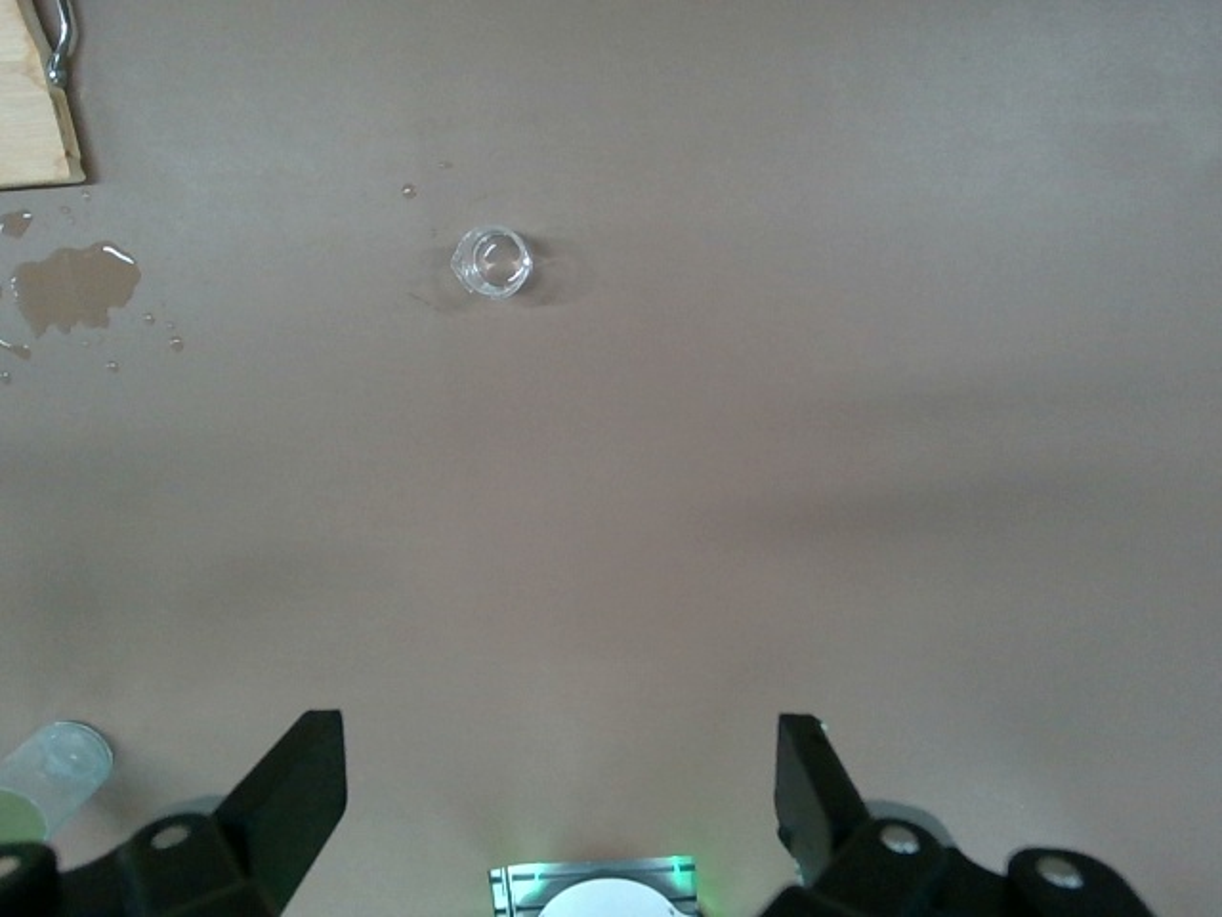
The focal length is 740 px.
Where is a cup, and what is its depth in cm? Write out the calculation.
Location: (491, 262)
Opposite edges: (451, 263), (533, 263)
Size in pixels = 533 - 451 = 82 px
True size ≈ 6.1 cm
Distance from the camera = focal length × true size / size in pixels = 740 × 6.1 / 82 = 55.0 cm
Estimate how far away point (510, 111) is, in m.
0.517
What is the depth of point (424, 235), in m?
0.540
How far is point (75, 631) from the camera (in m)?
0.627
